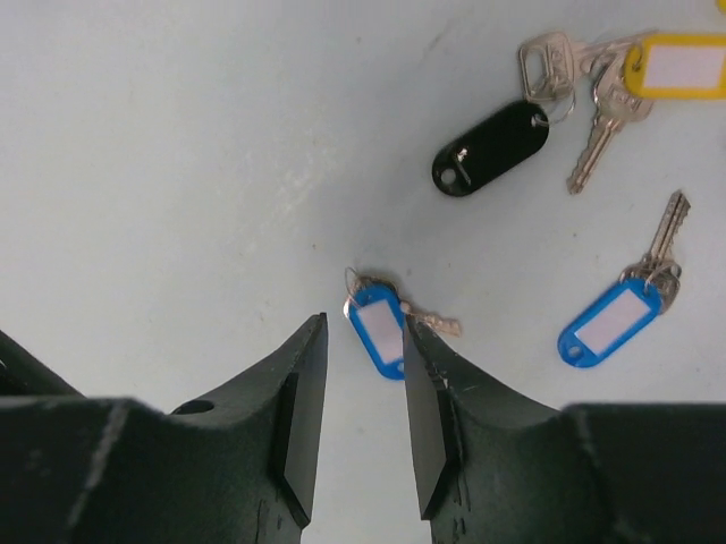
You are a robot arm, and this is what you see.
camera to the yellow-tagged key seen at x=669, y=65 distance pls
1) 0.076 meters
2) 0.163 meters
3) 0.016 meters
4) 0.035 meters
2
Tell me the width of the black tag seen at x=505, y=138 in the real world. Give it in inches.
0.8 inches
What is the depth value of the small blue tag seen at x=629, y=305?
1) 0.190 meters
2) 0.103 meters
1
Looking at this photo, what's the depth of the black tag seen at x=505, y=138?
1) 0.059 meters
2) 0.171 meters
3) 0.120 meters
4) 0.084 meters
2
